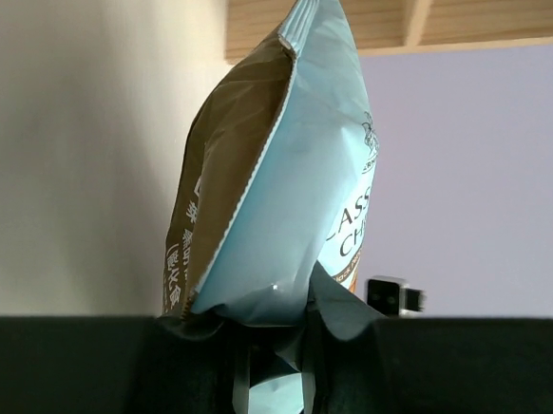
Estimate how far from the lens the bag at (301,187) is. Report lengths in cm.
10.2
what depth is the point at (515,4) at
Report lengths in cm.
38.1
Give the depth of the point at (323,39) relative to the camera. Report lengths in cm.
14.9
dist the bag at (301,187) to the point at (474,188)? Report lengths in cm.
78.9
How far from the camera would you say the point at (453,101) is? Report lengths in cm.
80.1
